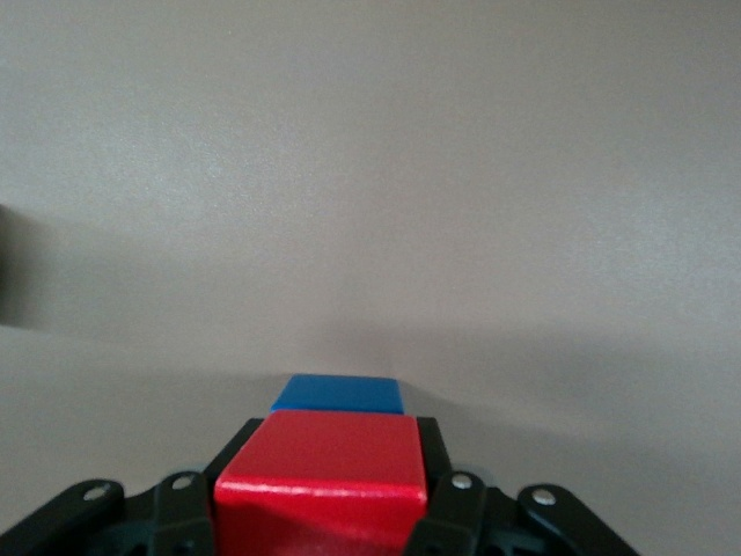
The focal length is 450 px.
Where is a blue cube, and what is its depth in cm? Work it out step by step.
Location: (339, 395)
Endpoints: (281, 393), (400, 395)
Apparent size = √((400 − 281)² + (395 − 393)²) = 119 px
Physical size ≈ 4.8 cm
Depth = focal length × physical size / apparent size = 450 × 4.8 / 119 = 18.2 cm
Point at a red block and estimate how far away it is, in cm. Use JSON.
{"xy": [318, 478], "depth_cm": 11.0}
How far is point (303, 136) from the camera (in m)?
0.206
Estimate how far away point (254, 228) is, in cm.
20.8
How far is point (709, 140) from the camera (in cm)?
20.5
